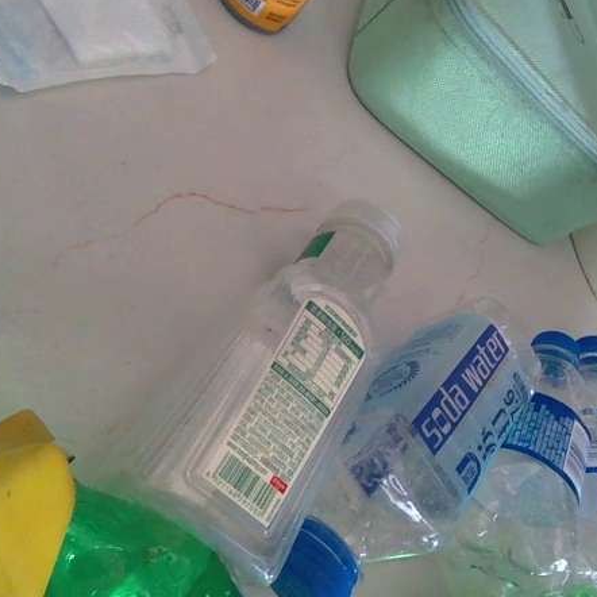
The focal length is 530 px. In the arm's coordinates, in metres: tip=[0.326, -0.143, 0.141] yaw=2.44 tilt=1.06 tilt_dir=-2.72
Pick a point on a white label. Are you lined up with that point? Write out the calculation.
White label: pixel (258, 461)
Spot straight below the gripper: (180, 492)
Offset right in the picture ≈ 0.021 m
Offset up in the picture ≈ 0.009 m
Picture right, in the arm's axes = (cos(yaw), sin(yaw)) = (cos(2.44), sin(2.44)) = (-0.764, 0.645)
Picture up, in the arm's axes = (-sin(yaw), cos(yaw)) = (-0.645, -0.764)
Move = offset right × picture right + offset up × picture up = 0.021 × (-0.764, 0.645) + 0.009 × (-0.645, -0.764) = (-0.022, 0.007) m
Target = tip + move = (0.326, -0.143) + (-0.022, 0.007) = (0.304, -0.136) m
Length of the move = √((-0.022)² + 0.007²) = 0.023 m
Lined up (within 0.02 m)? 0.023 ≥ 0.02, so no
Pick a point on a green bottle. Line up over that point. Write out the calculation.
Green bottle: pixel (123, 550)
Spot straight below the gripper: (180, 492)
Offset right in the picture ≈ -0.012 m
Offset up in the picture ≈ -0.014 m
Picture right, in the arm's axes = (cos(yaw), sin(yaw)) = (cos(2.44), sin(2.44)) = (-0.764, 0.645)
Picture up, in the arm's axes = (-sin(yaw), cos(yaw)) = (-0.645, -0.764)
Move = offset right × picture right + offset up × picture up = -0.012 × (-0.764, 0.645) + (-0.014) × (-0.645, -0.764) = (0.018, 0.003) m
Target = tip + move = (0.326, -0.143) + (0.018, 0.003) = (0.344, -0.140) m
Length of the move = √(0.018² + 0.003²) = 0.018 m
Already lined up (within 0.02 m)? 0.018 < 0.02, so yes
